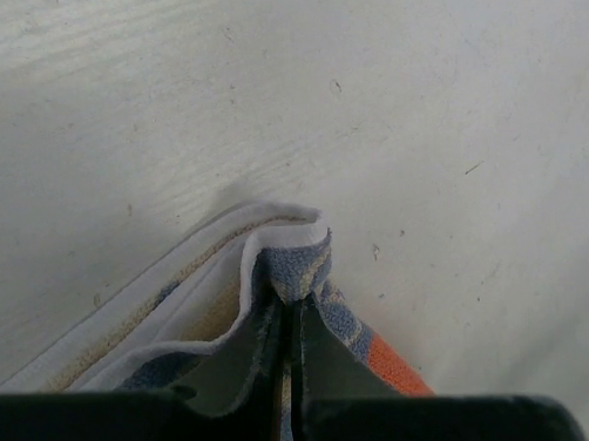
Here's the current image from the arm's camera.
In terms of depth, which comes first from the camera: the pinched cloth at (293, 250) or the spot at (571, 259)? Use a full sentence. Between the pinched cloth at (293, 250) and the spot at (571, 259), the one closer to the camera is the pinched cloth at (293, 250).
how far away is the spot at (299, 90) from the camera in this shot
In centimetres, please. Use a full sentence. Judging by eye, the spot at (299, 90) is 15.0 centimeters from the camera.
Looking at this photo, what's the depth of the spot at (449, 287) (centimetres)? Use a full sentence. Measured from the camera, the spot at (449, 287) is 20.8 centimeters away.
